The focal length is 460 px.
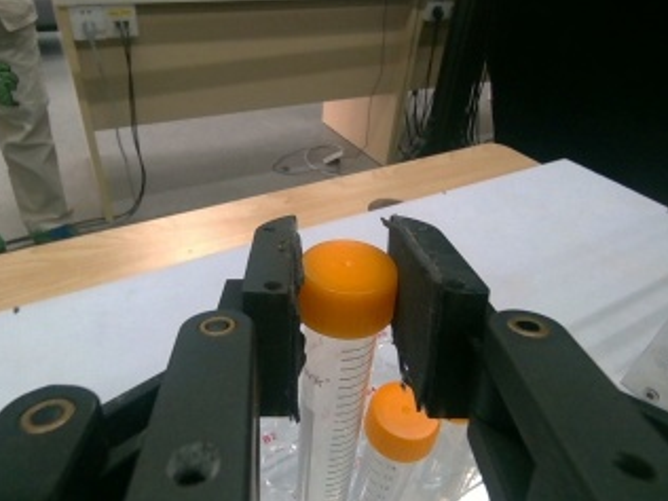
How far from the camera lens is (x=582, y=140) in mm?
1218

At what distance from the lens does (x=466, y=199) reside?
0.480 meters

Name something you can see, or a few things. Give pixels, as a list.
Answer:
- clear graduated tube (345, 288)

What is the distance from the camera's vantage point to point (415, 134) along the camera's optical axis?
76.11 inches

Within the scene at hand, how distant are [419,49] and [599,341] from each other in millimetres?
1629

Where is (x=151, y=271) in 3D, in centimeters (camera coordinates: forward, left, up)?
(34.9, 14.4, -1.7)

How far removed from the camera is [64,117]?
2213 mm

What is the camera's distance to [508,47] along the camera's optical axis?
1370 millimetres

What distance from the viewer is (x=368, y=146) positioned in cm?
209.0

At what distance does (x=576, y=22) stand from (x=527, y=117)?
27.4cm

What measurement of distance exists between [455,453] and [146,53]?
1.423 meters

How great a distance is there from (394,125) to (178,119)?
87.3 cm

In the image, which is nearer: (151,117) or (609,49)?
(609,49)

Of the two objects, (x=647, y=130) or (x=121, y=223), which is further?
(x=121, y=223)

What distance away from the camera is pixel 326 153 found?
2129 mm

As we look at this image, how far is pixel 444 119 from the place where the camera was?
60.25 inches

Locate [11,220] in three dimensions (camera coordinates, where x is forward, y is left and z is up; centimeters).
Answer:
(149.6, 111.9, 10.3)
